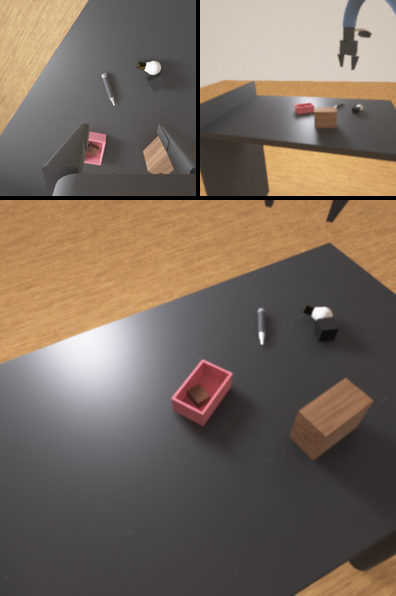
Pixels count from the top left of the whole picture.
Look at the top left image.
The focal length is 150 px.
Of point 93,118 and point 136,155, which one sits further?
point 136,155

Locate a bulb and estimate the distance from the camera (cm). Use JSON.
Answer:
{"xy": [150, 67], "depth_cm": 32.1}

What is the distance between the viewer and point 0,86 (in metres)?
1.418

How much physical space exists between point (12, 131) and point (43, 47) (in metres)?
0.936

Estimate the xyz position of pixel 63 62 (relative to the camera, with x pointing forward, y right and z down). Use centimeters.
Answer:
(36.2, -8.2, -8.5)

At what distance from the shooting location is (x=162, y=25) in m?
0.308

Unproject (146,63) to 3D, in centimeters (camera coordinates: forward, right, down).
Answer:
(32.5, 10.6, -7.5)

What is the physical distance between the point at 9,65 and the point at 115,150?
1266 mm

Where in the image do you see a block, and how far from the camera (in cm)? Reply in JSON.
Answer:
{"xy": [157, 158], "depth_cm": 38.1}

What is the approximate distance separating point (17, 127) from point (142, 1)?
459 mm

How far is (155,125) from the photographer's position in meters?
0.412

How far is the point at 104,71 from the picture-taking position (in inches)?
14.24

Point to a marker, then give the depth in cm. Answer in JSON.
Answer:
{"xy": [108, 87], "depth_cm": 36.3}

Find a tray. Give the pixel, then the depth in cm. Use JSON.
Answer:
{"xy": [97, 156], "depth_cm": 47.3}

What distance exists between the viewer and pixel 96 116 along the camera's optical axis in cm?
41.7

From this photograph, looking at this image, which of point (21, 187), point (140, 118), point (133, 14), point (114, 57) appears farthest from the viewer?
point (21, 187)

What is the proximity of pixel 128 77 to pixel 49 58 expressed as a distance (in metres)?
1.060

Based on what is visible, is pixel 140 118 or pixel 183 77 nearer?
pixel 183 77

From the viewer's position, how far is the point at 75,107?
1.350ft

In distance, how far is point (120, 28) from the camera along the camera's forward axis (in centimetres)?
31.9

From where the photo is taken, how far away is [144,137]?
1.419ft
